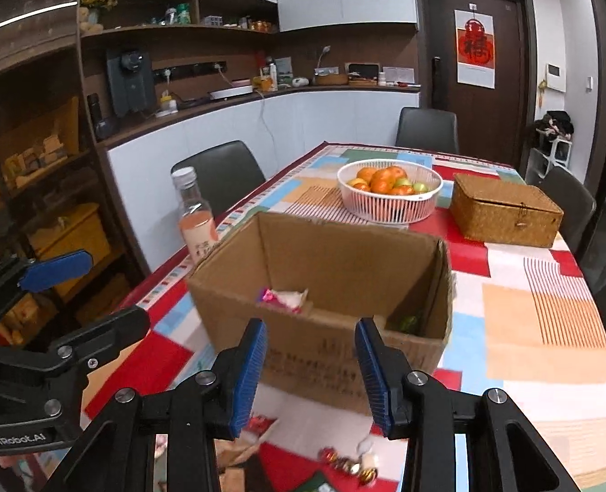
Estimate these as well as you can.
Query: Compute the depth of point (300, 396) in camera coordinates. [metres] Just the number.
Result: 0.287
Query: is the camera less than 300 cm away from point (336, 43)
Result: yes
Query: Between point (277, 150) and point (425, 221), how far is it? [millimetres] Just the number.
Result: 1409
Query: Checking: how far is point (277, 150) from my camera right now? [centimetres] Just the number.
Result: 178.3
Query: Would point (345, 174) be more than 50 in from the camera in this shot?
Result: no
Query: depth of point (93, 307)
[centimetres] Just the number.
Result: 95.1
